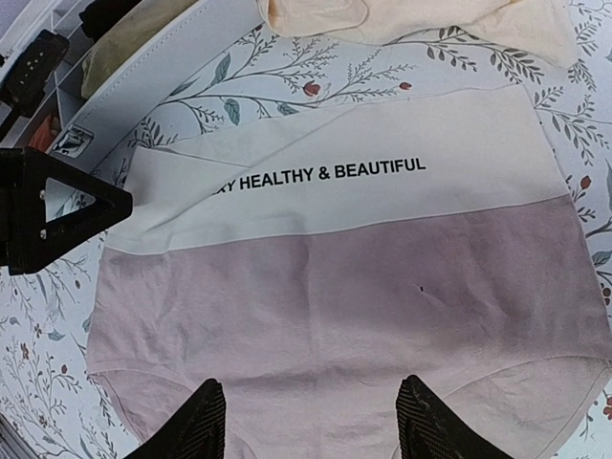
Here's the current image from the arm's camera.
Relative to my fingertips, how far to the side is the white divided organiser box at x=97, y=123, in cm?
Should be 15.6 cm left.
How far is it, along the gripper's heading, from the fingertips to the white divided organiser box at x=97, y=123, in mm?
151 mm.
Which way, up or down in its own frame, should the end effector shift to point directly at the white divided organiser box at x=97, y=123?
Shift up.
